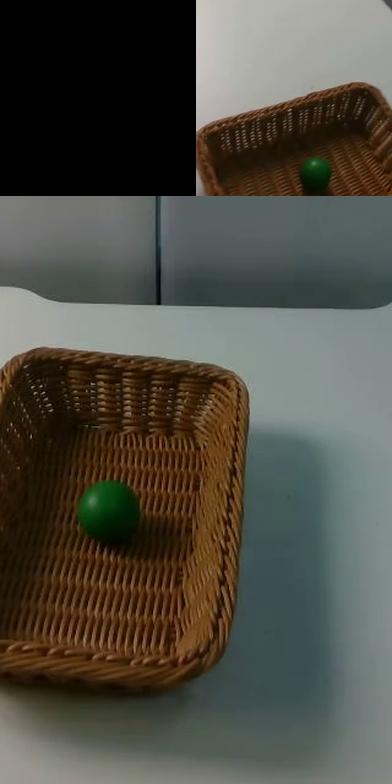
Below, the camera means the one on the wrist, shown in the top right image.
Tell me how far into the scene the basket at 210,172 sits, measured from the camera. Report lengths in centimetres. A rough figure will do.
Close to 58 cm.
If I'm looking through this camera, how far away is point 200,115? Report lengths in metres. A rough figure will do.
About 0.69 m from the camera.
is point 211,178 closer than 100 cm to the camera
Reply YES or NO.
YES
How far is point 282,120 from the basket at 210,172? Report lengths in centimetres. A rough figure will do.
Approximately 14 cm.
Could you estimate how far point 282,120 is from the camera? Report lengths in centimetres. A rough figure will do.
The camera is 68 cm from point 282,120.
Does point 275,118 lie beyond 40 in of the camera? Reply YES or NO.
NO
